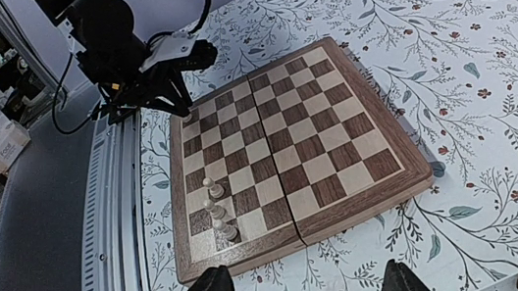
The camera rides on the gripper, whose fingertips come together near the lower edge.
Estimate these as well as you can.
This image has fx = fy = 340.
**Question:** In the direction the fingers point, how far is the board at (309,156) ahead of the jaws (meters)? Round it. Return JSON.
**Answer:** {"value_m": 0.25}

